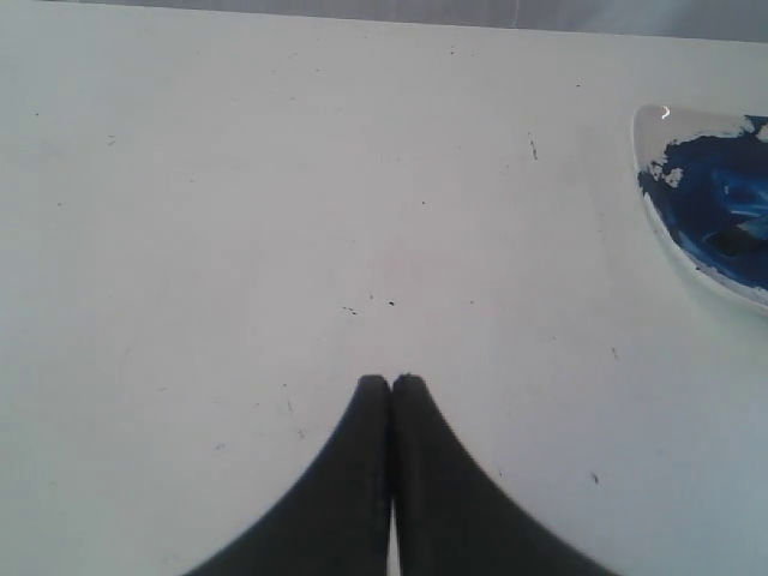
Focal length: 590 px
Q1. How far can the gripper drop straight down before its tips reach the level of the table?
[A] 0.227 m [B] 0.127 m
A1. [B]

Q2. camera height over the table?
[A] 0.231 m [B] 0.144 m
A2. [A]

